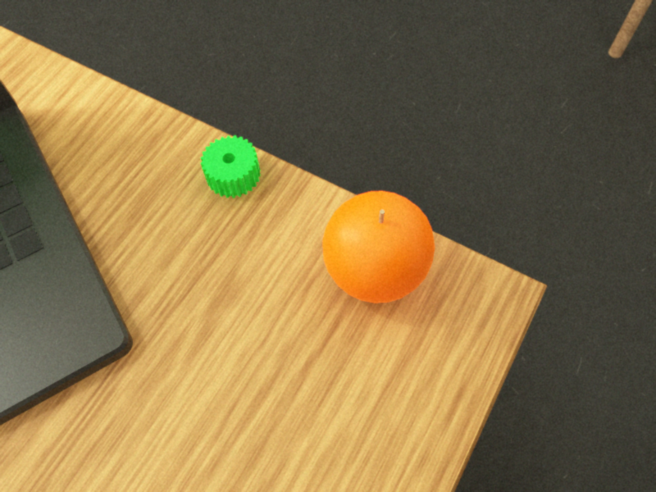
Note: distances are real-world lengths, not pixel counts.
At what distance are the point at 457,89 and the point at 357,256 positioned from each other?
41.19 inches

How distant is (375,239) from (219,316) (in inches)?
4.23

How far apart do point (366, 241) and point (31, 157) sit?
0.776ft

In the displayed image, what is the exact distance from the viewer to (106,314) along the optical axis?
0.34 m

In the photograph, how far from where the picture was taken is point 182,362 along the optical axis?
340 mm

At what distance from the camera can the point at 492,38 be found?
1333mm

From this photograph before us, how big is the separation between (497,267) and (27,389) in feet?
0.90

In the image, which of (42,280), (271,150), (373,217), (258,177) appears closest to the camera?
(373,217)

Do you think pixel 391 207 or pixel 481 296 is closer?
pixel 391 207

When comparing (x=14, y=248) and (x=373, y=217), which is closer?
(x=373, y=217)

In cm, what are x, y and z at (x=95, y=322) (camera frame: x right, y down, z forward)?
(-13.1, 4.3, 33.9)

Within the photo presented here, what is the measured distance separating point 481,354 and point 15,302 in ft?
0.88

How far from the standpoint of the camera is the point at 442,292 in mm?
356

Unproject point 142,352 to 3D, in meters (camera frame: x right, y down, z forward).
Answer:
(-0.106, 0.061, 0.343)

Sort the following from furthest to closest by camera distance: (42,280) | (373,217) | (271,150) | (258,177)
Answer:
1. (271,150)
2. (258,177)
3. (42,280)
4. (373,217)

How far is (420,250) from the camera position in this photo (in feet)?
1.03

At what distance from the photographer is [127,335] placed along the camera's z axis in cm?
33.7

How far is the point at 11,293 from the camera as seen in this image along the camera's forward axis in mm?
349

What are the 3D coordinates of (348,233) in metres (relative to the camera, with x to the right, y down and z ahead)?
(0.011, -0.007, 0.314)

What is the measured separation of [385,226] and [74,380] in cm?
19.0

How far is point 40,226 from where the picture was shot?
14.51 inches

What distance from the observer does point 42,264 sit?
0.36 meters
